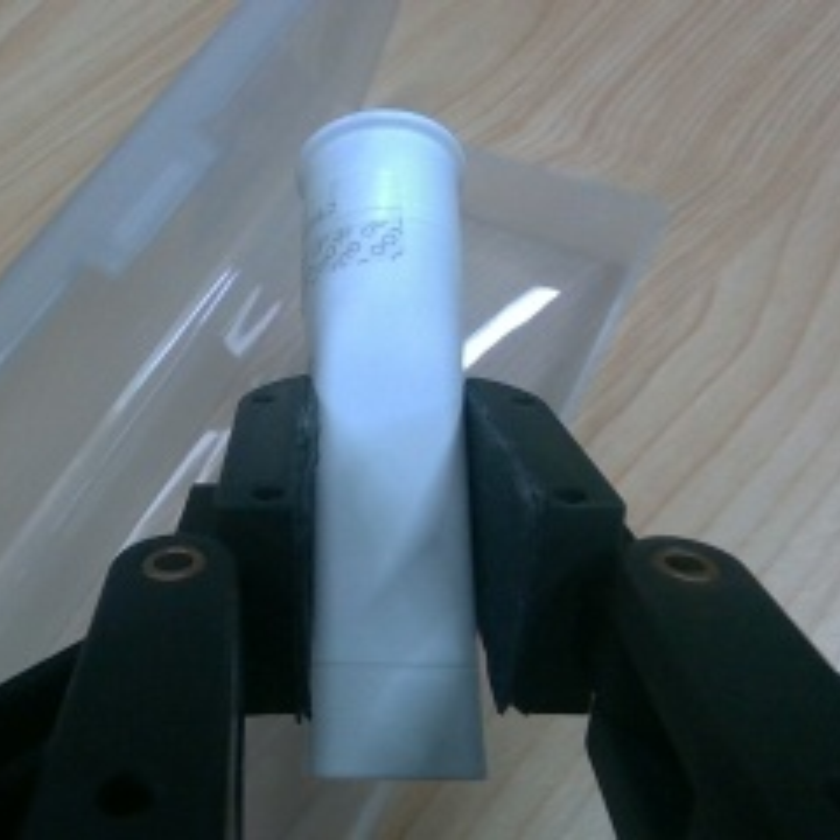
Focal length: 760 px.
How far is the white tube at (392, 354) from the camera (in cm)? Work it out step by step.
True size: about 8.7 cm
Opposite edges: (388, 109), (399, 774)
Size in pixels = sqrt((399 - 388)^2 + (774 - 109)^2) = 665 px
Depth = focal length * true size / size in pixels = 760 * 8.7 / 665 = 9.9 cm
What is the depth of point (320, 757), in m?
0.084
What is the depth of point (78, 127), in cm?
21.6
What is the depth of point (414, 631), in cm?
8.7
